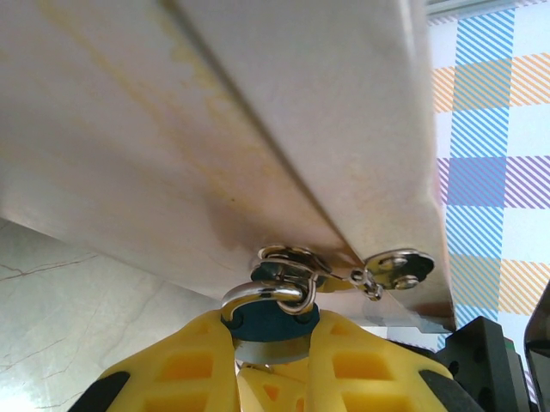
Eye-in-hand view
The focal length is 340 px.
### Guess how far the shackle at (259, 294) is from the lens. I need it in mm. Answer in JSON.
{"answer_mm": 73}

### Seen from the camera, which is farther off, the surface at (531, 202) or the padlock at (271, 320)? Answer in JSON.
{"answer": "surface at (531, 202)"}

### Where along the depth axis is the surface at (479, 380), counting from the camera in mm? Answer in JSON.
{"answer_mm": 122}

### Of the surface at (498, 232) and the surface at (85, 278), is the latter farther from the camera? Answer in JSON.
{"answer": false}

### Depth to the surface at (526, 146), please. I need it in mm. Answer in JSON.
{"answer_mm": 566}

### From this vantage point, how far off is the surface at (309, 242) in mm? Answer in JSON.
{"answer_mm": 74}

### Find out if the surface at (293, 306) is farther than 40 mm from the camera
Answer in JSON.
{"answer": true}

